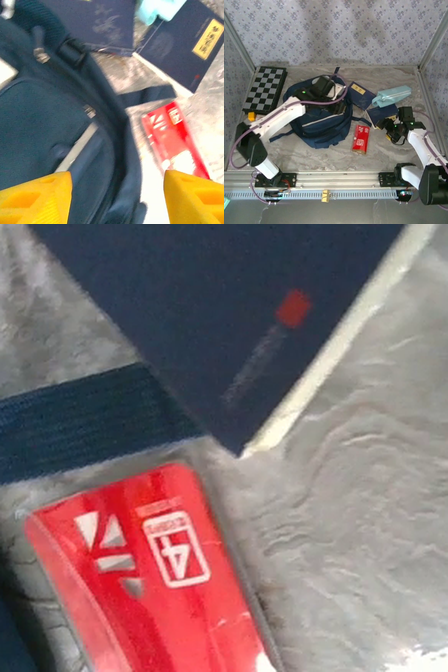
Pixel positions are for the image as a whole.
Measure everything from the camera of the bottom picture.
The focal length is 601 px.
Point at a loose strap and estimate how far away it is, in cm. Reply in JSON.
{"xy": [52, 428], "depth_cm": 16.0}
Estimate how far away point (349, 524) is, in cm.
15.4
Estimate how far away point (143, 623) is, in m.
0.20
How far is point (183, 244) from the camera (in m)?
0.14
